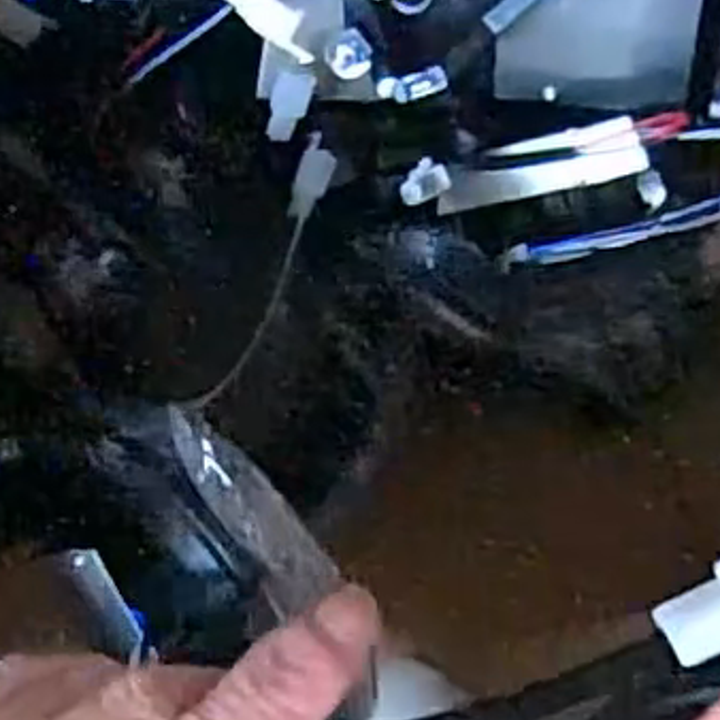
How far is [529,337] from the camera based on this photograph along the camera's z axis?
50.8 centimetres

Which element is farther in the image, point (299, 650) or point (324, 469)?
point (324, 469)

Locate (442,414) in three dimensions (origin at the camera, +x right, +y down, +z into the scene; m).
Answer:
(0.031, 0.021, 0.509)

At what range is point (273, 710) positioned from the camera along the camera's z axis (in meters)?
0.192

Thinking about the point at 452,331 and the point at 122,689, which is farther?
the point at 452,331

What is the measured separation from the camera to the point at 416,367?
1.678 ft

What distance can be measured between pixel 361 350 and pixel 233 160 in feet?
0.298

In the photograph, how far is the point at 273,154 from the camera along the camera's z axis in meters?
0.508

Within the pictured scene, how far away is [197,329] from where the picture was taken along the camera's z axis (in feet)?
1.657

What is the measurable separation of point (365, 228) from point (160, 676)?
0.330 meters

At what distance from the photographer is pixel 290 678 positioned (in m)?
0.195

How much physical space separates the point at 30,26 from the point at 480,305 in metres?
0.203

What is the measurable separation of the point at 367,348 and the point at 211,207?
0.083 meters

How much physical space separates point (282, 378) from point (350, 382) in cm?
2.7

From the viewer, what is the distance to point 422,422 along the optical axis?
509 millimetres

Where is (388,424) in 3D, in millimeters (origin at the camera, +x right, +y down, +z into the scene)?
(11, 25, 509)

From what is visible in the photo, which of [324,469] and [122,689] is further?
[324,469]

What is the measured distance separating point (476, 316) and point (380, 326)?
3.8 cm

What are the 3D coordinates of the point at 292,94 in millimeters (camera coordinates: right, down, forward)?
(-26, -104, 499)

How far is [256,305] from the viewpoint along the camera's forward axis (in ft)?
1.661

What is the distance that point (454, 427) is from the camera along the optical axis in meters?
0.509
